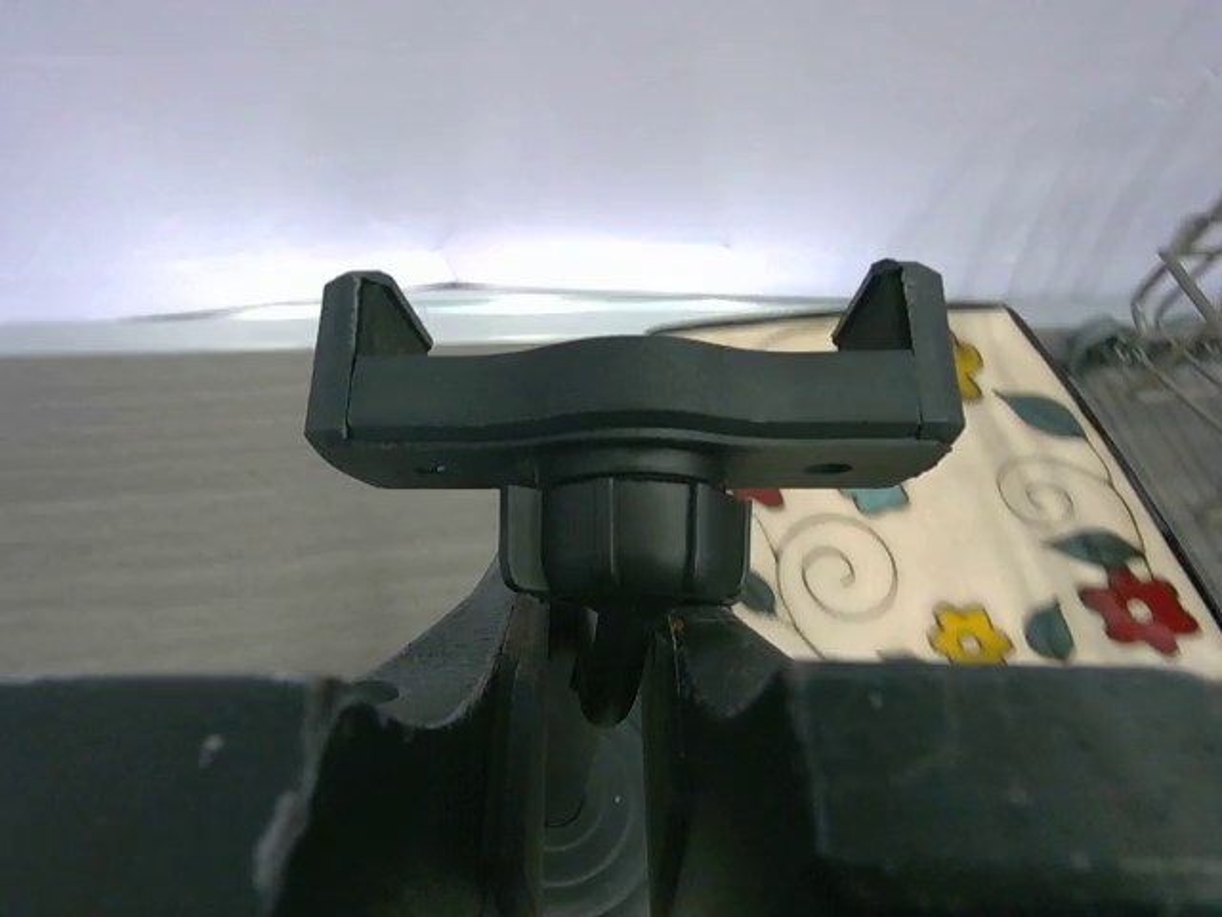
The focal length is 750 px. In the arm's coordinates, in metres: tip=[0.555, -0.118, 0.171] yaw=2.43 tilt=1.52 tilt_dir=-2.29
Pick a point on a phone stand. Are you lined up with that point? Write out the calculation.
Phone stand: pixel (631, 394)
Spot straight below the gripper: (558, 756)
Error right in the picture ≈ -0.003 m
Error up in the picture ≈ -0.020 m (measured in the arm's xy plane; from this camera angle, the point appears above the landing spot)
Picture right, in the arm's axes = (cos(yaw), sin(yaw)) = (cos(2.43), sin(2.43)) = (-0.757, 0.653)
Picture up, in the arm's axes = (-sin(yaw), cos(yaw)) = (-0.653, -0.757)
Move = error right · picture right + error up · picture up = -0.003 · (-0.757, 0.653) + (-0.020) · (-0.653, -0.757) = (0.015, 0.013) m
Goal = tip + move = (0.555, -0.118) + (0.015, 0.013) = (0.570, -0.105) m
Length of the move = √(0.015² + 0.013²) = 0.01985 m
Lined up (within 0.02 m)? 0.01985 < 0.02, so yes
